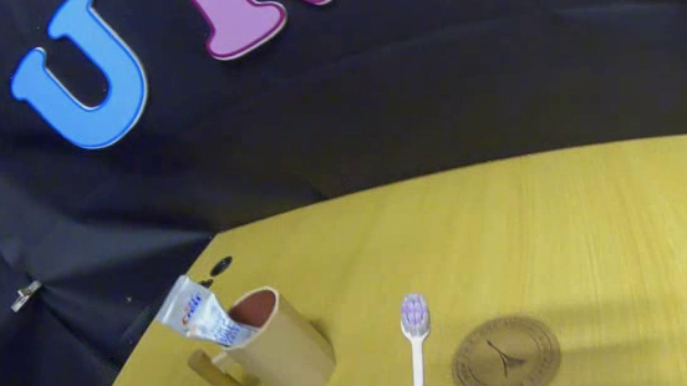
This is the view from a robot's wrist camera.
| camera distance the point at (486,282) minus the point at (576,295) | 0.072 m |
| the point at (576,295) to the point at (218,359) dist | 0.330 m |
| the point at (548,20) ↔ the point at (486,282) distance | 0.333 m |
| the point at (159,89) minus the point at (548,20) depth | 0.171 m |
| measured depth of the point at (499,8) | 0.372 m |
| dist the point at (499,8) to the point at (310,285) | 0.445 m |
